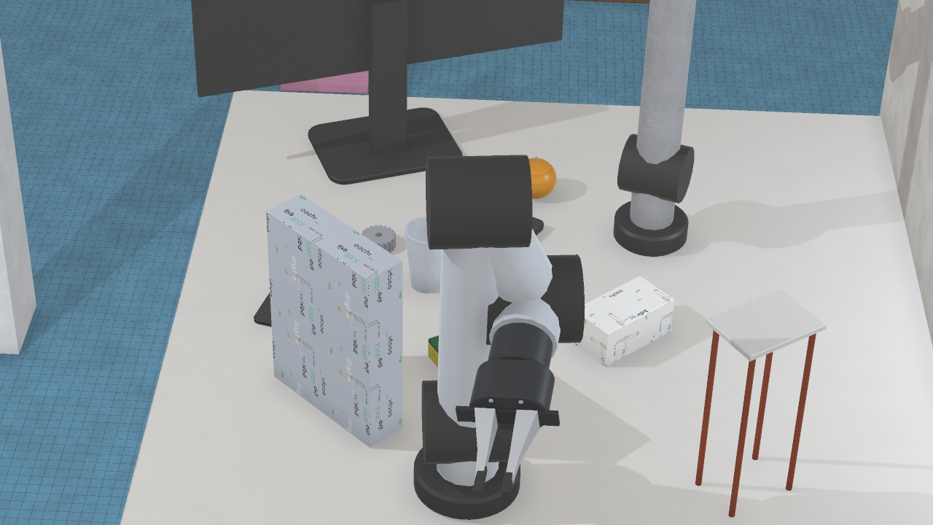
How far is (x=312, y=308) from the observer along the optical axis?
102.68 inches

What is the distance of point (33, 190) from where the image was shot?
460.7 centimetres

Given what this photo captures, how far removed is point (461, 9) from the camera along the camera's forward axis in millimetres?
3116

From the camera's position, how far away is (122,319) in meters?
4.231

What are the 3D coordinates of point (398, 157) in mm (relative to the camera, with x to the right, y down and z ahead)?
(-108, -166, 3184)

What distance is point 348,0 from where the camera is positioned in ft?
9.976

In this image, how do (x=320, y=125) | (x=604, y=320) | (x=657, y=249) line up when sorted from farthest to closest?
(x=320, y=125), (x=657, y=249), (x=604, y=320)

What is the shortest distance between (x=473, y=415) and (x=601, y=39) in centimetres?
305.8

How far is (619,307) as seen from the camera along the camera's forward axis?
280.3cm

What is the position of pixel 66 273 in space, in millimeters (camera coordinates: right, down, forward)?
(-866, 24, 4356)

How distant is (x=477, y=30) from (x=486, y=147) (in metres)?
0.196

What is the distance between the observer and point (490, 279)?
230.5 centimetres

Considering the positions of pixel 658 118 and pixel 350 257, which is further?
pixel 658 118

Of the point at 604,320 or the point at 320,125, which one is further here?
the point at 320,125

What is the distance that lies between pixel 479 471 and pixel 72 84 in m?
3.030

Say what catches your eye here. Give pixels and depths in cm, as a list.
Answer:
- gear (381,236): 299.3 cm
- box (336,319): 257.5 cm

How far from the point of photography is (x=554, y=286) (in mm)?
2340

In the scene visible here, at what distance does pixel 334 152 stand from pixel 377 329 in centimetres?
70.8
